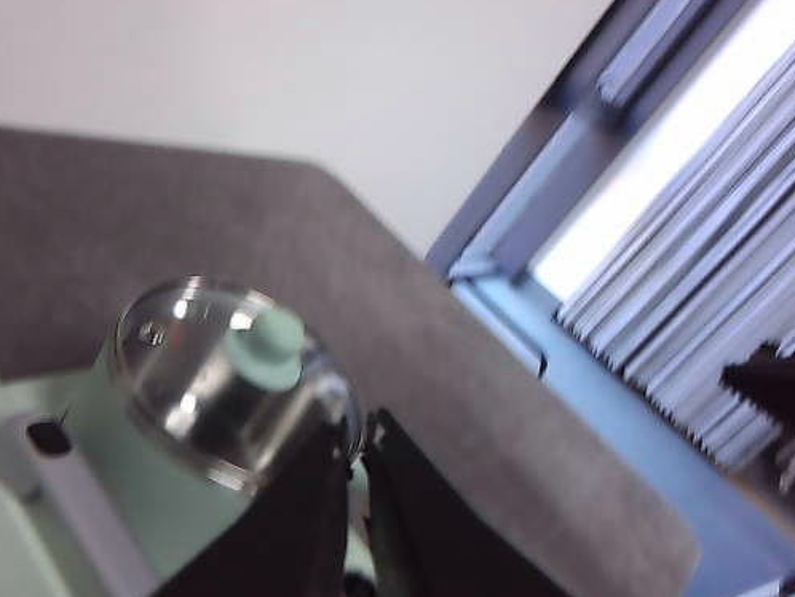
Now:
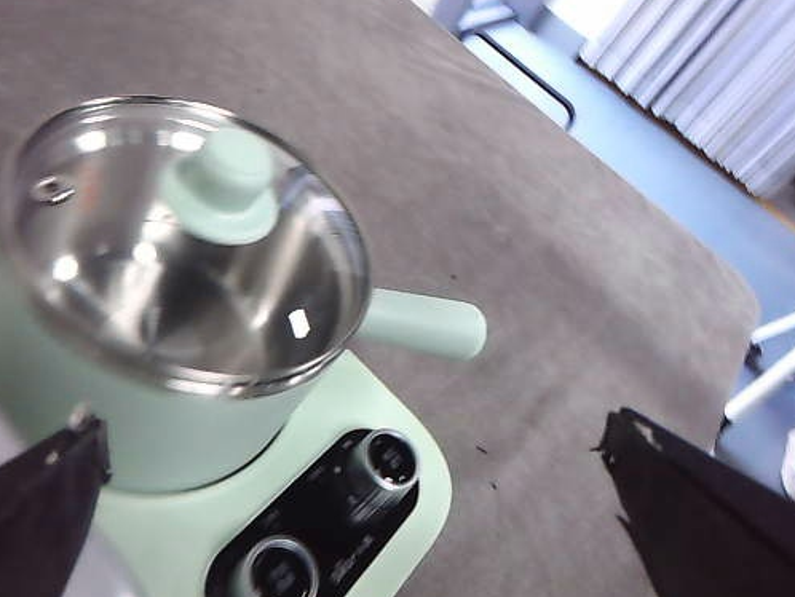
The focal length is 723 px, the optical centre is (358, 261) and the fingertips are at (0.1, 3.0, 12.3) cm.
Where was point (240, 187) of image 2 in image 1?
[280, 350]
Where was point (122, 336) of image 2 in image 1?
[184, 437]
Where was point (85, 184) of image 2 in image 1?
[173, 334]
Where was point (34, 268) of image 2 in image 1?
[134, 383]
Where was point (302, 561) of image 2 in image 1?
out of view
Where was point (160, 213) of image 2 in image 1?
[218, 362]
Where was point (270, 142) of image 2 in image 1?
[302, 326]
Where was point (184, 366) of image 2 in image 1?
[227, 461]
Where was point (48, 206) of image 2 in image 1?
[146, 346]
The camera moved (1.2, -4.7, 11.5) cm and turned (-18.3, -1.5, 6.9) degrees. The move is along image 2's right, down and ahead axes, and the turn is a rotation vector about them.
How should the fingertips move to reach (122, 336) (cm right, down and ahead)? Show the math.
Match in image 1: (184, 437)
Lens distortion: small
Without the rotation = (184, 437) rotated by (18.3, 1.5, -6.9) degrees = (217, 221)
Parallax in y = 221 - 336 = -115 px
Pixels from centre = 221 - 261 = -40 px
Depth = (focal length * move down - pixels from centre * move ahead) / parallax = (723 * (-4.7) - (-40) * 11.5) / (-115) = (-3398.1 - (-460)) / (-115) = -2938.1 / (-115) = 25.5 cm
Right of the camera = (x - centre x) * depth / focal length = (122 - 358) * 25.5 / 723 = -8.3 cm
Down from the camera = (y - centre y) * depth / focal length = (336 - 261) * 25.5 / 723 = 2.6 cm
Offset = (right, down, depth) - fingertips = (-8.3, 2.6, 25.5) - (0.1, 3.0, 12.3) = (-8.4, -0.4, 13.2) cm
Between the fingers? no
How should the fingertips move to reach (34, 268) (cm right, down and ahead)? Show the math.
Match in image 1: (134, 383)
Lens distortion: small
Without the rotation = (134, 383) rotated by (18.3, 1.5, -6.9) degrees = (158, 175)
Parallax in x = 158 - 34 = 124 px
Pixels from centre = 158 - 358 = -200 px
Depth = (focal length * move right - pixels from centre * move ahead) / parallax = (723 * 1.2 - (-200) * 11.5) / 124 = (867.6 - (-2300)) / 124 = 3167.6 / 124 = 25.5 cm
Right of the camera = (x - centre x) * depth / focal length = (34 - 358) * 25.5 / 723 = -11.4 cm
Down from the camera = (y - centre y) * depth / focal length = (268 - 261) * 25.5 / 723 = 0.2 cm
Offset = (right, down, depth) - fingertips = (-11.4, 0.2, 25.5) - (0.1, 3.0, 12.3) = (-11.5, -2.8, 13.2) cm
Between the fingers? no
